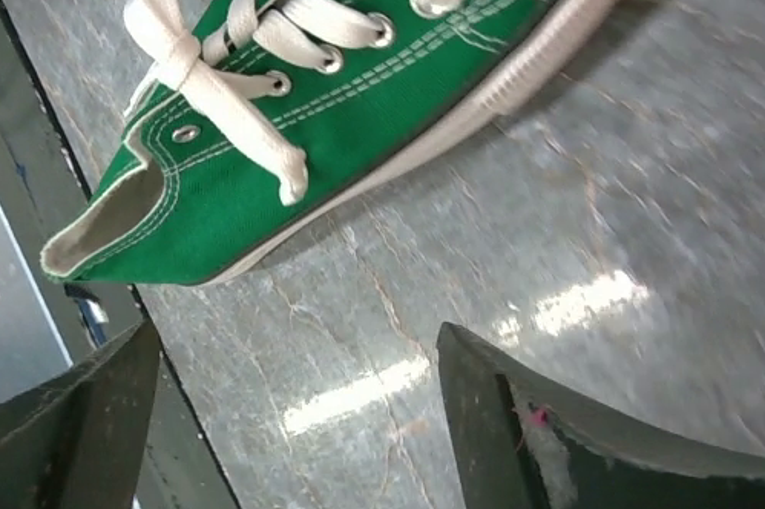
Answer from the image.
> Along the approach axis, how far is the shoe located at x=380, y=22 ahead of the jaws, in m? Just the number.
0.066
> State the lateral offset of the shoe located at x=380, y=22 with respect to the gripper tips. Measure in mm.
22 to the right
